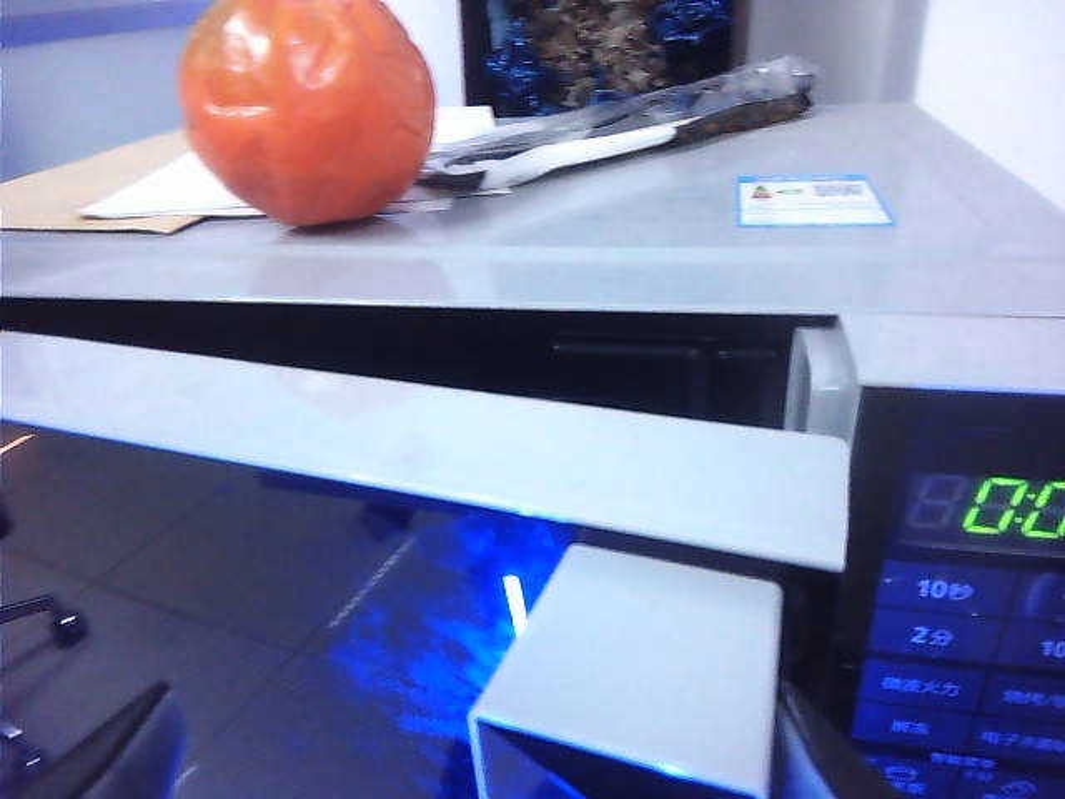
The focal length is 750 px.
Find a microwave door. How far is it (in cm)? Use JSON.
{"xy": [418, 440], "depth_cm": 14.5}
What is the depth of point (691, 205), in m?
0.273
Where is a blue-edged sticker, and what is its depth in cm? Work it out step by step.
Position in the image: (814, 200)
Opposite edges: (738, 201), (879, 201)
Span in pixels = 879 − 738 = 141 px
True span ≈ 4.7 cm
Depth = focal length × true span / span in pixels = 750 × 4.7 / 141 = 25.0 cm
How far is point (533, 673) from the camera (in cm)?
9.5
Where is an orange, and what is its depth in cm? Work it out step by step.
Position in the image: (308, 109)
Opposite edges: (182, 114), (436, 114)
Span in pixels = 436 − 182 = 254 px
True span ≈ 7.8 cm
Depth = focal length × true span / span in pixels = 750 × 7.8 / 254 = 23.0 cm
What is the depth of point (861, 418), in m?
0.158
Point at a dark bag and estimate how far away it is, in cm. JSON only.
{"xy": [633, 117], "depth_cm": 35.3}
